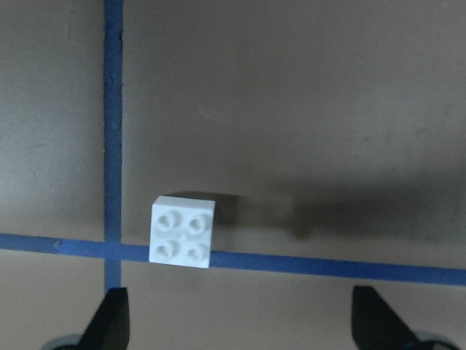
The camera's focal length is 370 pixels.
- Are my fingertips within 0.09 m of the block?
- yes
